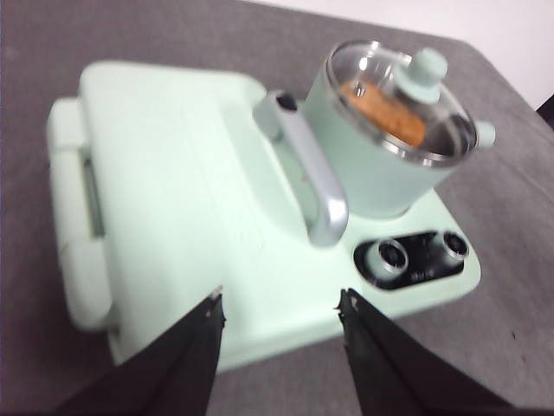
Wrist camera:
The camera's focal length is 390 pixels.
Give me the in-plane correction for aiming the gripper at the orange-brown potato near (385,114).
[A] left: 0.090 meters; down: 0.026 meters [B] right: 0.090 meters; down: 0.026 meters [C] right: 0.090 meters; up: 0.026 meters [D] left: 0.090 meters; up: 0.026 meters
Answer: C
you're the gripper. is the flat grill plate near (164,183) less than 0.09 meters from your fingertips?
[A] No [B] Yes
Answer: A
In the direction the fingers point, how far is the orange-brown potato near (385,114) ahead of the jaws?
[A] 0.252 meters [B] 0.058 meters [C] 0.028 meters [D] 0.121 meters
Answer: A
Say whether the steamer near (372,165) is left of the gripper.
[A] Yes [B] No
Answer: B
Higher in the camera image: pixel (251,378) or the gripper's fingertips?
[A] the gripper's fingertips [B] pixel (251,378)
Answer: A
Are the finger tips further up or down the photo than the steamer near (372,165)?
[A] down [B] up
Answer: A
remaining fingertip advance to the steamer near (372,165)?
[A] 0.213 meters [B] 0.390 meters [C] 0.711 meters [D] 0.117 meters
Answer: A
